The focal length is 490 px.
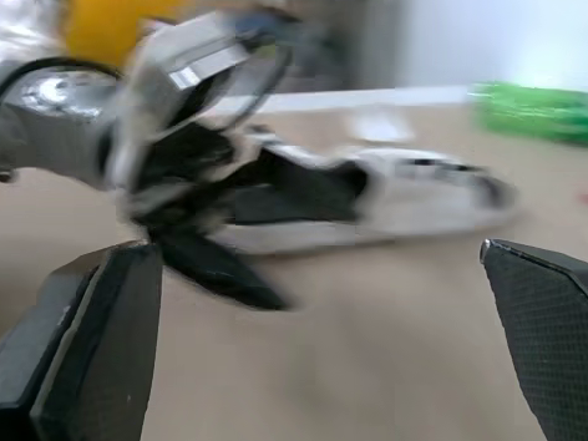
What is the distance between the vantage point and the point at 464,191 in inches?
16.55

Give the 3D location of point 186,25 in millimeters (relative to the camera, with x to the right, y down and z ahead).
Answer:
(-49, -88, 211)

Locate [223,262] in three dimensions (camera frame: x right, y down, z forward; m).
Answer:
(-0.035, 0.020, 0.238)

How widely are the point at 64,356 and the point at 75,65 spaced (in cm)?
27.1

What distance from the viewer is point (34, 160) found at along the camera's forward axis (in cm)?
29.3

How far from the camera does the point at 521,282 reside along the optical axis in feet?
0.297

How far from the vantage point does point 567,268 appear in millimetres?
78

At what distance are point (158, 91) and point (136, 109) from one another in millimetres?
18

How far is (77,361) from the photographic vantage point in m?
0.060

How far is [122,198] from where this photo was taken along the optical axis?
241mm

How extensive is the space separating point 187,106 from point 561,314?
0.584 ft

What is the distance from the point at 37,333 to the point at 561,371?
0.078 metres

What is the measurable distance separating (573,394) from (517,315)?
0.065ft

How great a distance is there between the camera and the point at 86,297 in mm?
68

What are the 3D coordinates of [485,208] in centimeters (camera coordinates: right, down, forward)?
(16.7, -1.1, 42.7)

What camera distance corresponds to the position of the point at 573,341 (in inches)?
2.93

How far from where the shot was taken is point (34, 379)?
0.057m
